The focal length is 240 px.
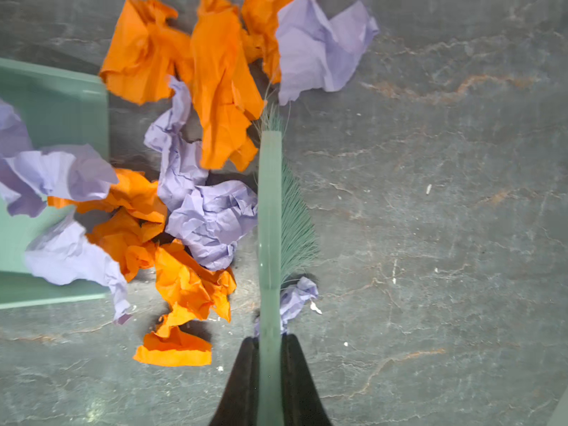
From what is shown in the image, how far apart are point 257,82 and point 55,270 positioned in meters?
0.190

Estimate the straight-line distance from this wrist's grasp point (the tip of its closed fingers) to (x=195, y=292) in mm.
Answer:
107

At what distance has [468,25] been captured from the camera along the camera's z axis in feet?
0.690

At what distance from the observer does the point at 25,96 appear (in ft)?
0.463

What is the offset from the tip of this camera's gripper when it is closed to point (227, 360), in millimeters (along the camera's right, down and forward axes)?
(-45, 78, 125)

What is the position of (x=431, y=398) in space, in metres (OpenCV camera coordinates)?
(0.175, 0.208, 0.298)

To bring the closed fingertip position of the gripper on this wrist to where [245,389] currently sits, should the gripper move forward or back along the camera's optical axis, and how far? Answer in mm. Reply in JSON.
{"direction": "back", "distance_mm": 29}

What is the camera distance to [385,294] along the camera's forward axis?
0.248 meters

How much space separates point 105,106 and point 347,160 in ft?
0.609

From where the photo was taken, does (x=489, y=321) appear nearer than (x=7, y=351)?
No

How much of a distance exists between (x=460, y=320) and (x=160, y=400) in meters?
0.322

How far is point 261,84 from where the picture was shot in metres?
0.177

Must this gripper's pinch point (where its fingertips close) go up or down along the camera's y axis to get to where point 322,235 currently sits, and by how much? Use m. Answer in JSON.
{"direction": "up", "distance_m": 0.031}

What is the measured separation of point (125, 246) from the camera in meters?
0.158

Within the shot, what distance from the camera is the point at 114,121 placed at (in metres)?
0.158

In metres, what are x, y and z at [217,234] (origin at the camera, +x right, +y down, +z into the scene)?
(-0.051, 0.016, 0.180)

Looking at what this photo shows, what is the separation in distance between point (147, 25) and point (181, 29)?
0.023 meters

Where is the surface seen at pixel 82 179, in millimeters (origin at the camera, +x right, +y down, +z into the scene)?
(-115, -18, 128)

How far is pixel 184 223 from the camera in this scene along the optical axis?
175mm

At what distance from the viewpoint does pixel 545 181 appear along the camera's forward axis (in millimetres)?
268

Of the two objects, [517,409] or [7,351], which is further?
[517,409]

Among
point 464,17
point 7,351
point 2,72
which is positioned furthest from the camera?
point 464,17

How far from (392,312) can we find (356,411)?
11.7 centimetres

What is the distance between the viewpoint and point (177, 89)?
155 millimetres

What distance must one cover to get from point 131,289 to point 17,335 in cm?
8.9

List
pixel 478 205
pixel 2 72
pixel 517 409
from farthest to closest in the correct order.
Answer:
pixel 517 409, pixel 478 205, pixel 2 72
